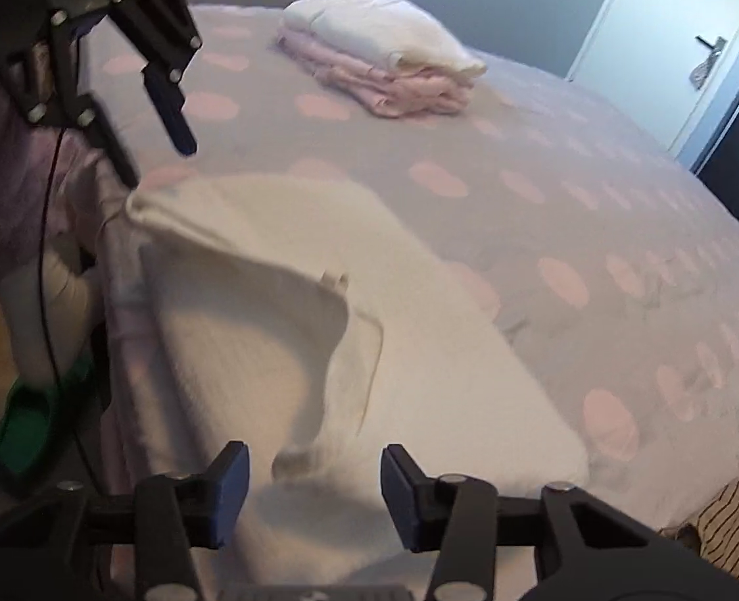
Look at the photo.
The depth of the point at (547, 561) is 7 centimeters.
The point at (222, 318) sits 28 centimeters from the camera.
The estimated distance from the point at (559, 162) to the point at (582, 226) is 21 centimeters.
